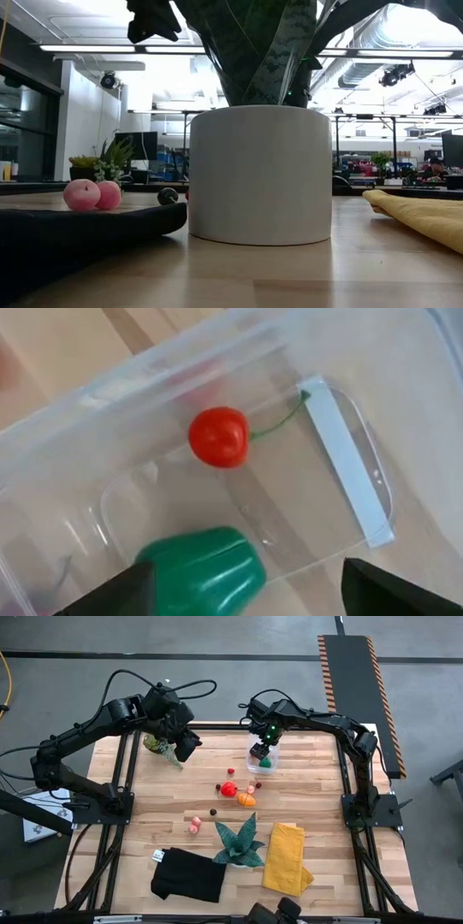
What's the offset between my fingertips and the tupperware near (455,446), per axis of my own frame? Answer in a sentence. It's 9.8 centimetres to the right, 1.8 centimetres up and 8.3 centimetres forward.
